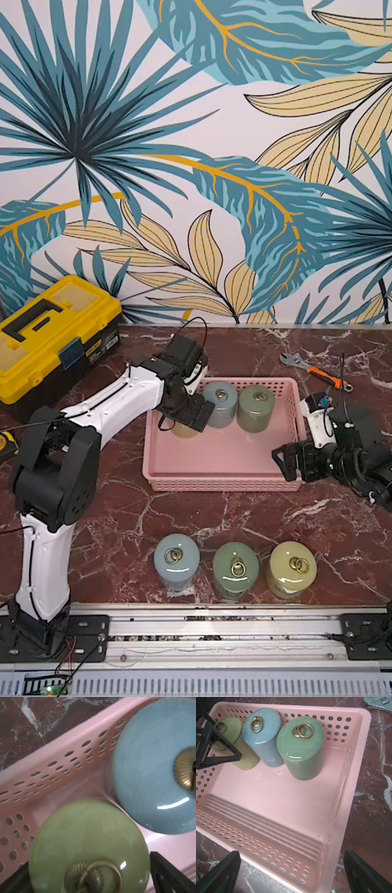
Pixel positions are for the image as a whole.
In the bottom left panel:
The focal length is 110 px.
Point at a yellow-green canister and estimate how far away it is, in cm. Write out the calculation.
Location: (86, 832)
Opposite edges: (31, 846), (147, 846)
Apparent span = 147 - 31 = 116 px
Real span ≈ 7.1 cm
Depth = focal length * real span / apparent span = 110 * 7.1 / 116 = 6.7 cm
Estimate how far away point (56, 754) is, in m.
0.07
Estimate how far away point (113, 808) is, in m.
0.07
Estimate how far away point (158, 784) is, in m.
0.06
